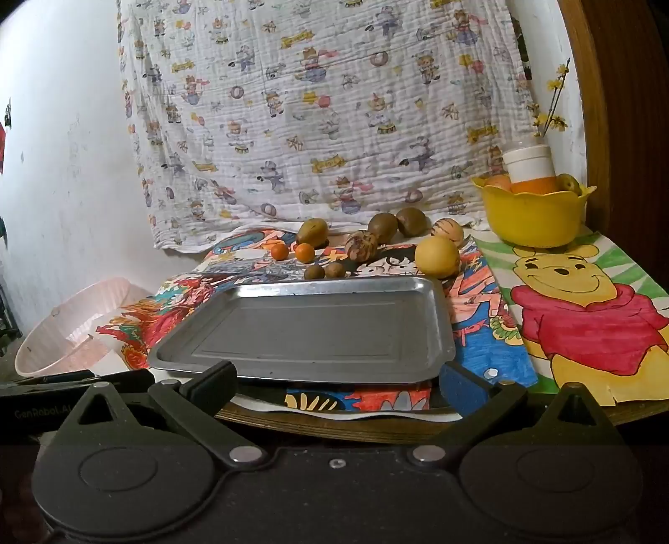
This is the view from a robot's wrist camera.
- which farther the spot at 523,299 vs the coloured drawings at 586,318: The spot at 523,299.
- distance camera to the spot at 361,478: 4.8 cm.
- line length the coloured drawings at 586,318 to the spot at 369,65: 55.4 cm.
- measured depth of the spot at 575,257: 37.8 cm.
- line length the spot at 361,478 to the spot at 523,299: 31.0 cm.
